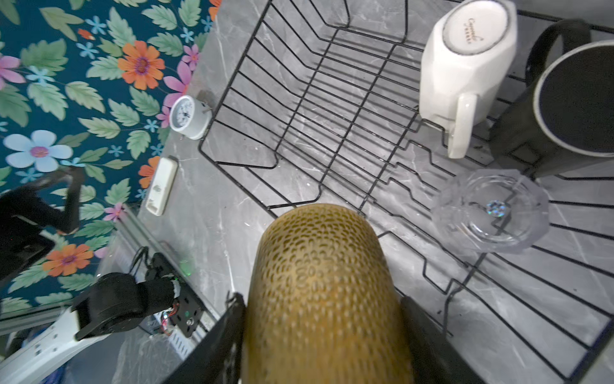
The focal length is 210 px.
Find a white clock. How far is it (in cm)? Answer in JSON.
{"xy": [190, 112], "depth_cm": 48.4}
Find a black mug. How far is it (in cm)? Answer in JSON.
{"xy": [553, 132], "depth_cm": 15.8}
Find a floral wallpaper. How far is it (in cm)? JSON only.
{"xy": [99, 61], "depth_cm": 47.9}
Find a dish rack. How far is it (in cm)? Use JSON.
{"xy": [318, 101], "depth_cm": 39.1}
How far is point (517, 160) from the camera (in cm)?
21.3
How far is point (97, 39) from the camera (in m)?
0.464
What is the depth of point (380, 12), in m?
0.364
